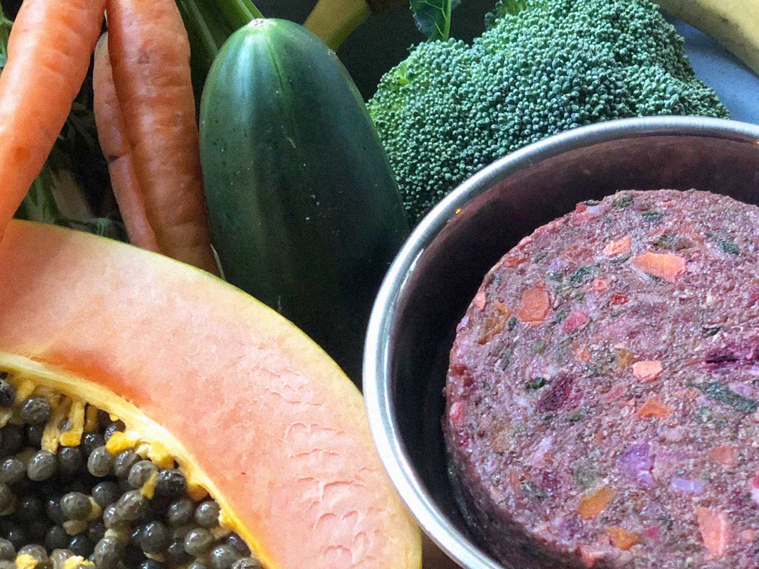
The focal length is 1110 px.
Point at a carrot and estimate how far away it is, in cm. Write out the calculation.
Location: (118, 151)
Opposite edges: (97, 41), (143, 247)
Size in pixels = √((143 - 97)² + (247 - 41)²) = 211 px
Real size ≈ 6.3 cm
Distance from the camera = focal length · real size / size in pixels = 1110 · 6.3 / 211 = 33.1 cm
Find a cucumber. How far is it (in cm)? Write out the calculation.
Location: (297, 184)
Opposite edges: (255, 22), (357, 383)
Size in pixels = √((357 - 255)² + (383 - 22)²) = 375 px
Real size ≈ 10.0 cm
Distance from the camera = focal length · real size / size in pixels = 1110 · 10.0 / 375 = 29.6 cm
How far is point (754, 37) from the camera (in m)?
0.356
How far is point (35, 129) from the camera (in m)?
0.295
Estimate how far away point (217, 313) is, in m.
0.267
